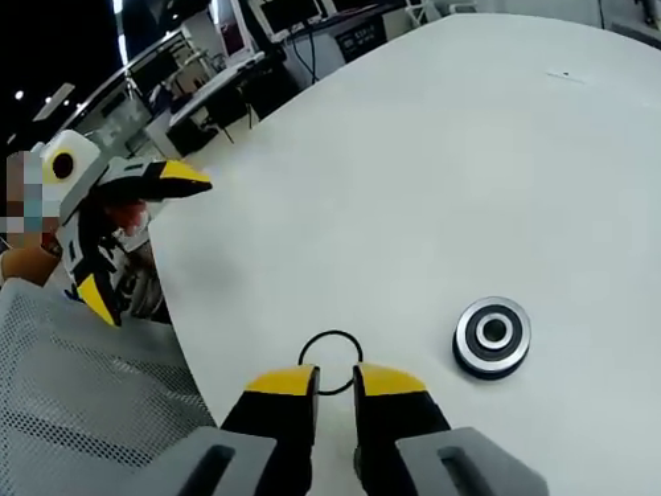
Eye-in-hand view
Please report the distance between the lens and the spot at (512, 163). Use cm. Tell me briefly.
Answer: Roughly 19.9cm from the viewpoint.
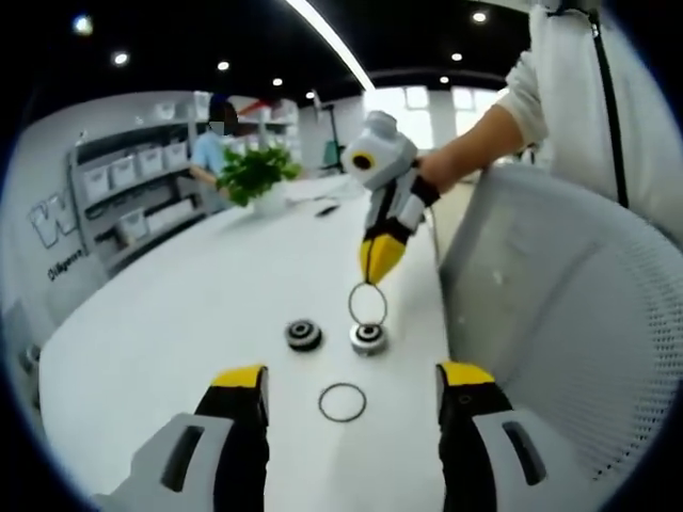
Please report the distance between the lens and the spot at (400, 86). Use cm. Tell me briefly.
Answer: Roughly 409.2cm from the viewpoint.
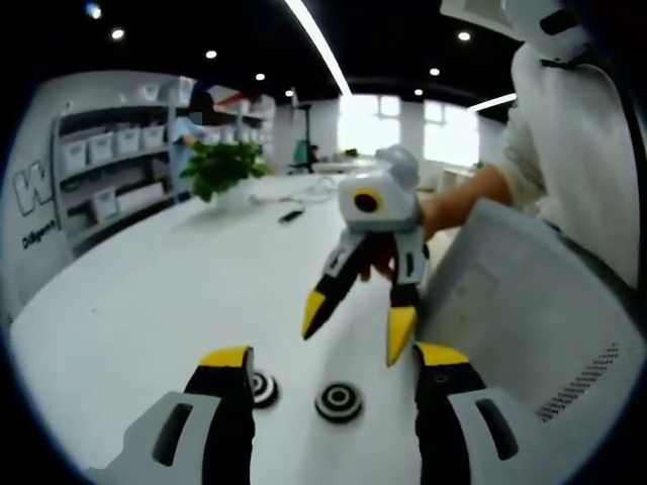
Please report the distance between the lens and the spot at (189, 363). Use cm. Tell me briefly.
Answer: Roughly 19.6cm from the viewpoint.
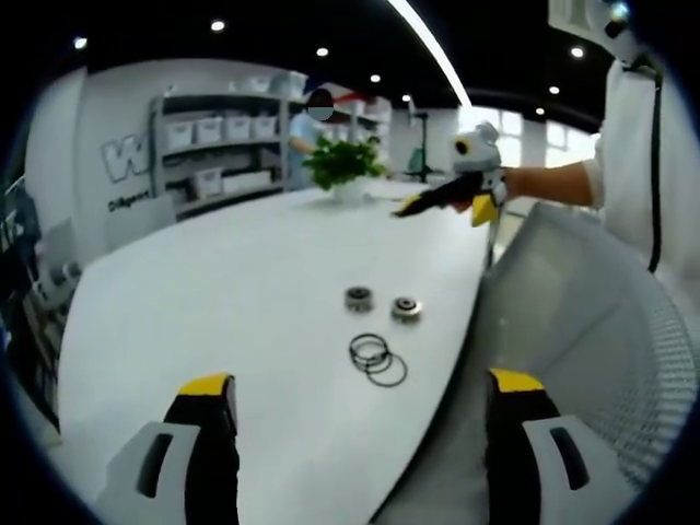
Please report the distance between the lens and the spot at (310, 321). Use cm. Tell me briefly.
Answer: Roughly 30.4cm from the viewpoint.
